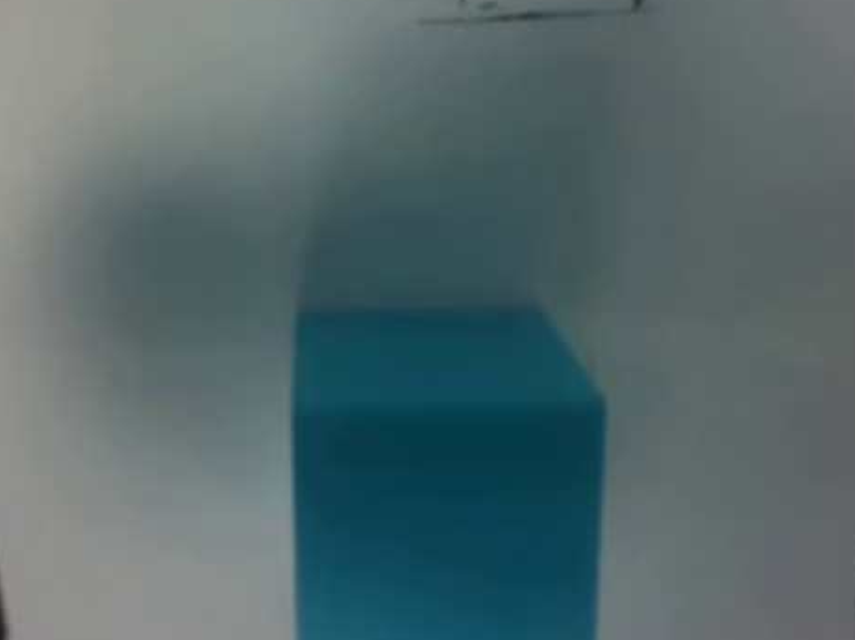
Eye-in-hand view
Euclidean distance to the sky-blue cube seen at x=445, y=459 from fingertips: 20 millimetres
